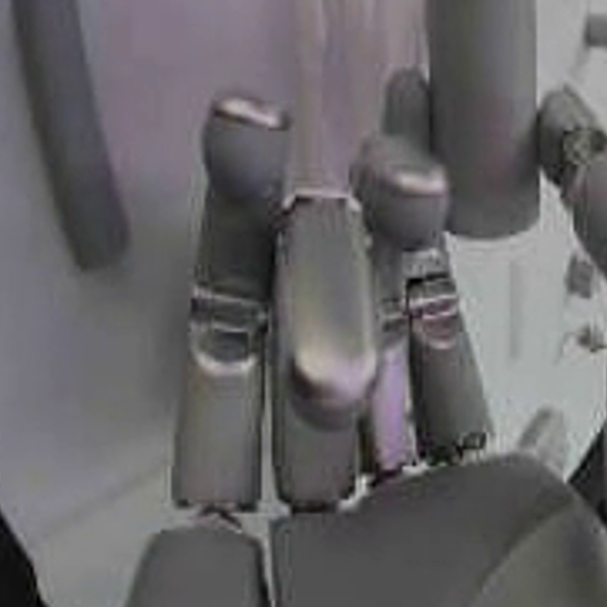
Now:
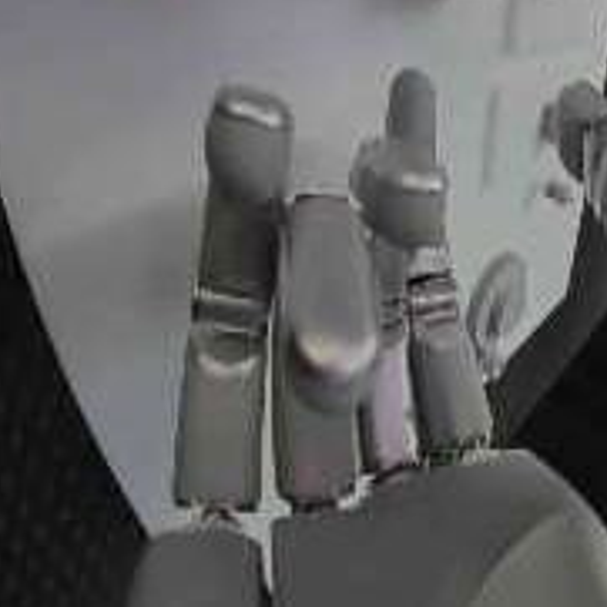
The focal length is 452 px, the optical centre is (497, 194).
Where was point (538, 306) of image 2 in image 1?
[578, 445]
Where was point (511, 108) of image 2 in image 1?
[535, 276]
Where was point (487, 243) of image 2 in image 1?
[526, 404]
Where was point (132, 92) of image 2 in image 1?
[123, 396]
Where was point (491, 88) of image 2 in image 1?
[510, 266]
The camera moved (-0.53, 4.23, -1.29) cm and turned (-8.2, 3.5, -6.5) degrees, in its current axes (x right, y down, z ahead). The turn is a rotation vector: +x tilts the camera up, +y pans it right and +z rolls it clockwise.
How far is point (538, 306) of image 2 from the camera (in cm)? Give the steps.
Same point in image 1: (578, 445)
Lens distortion: too large to triangulate
Depth ≈ 39.2 cm
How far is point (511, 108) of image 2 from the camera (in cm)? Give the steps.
Same point in image 1: (535, 276)
Lens distortion: too large to triangulate
Depth ≈ 26.5 cm
